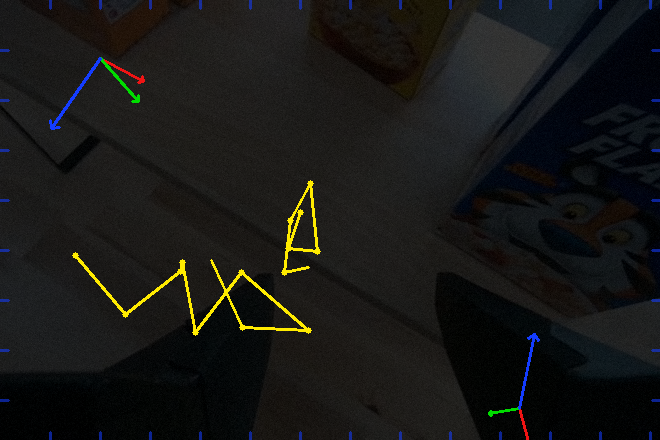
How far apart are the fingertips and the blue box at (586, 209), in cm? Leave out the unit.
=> 7.6
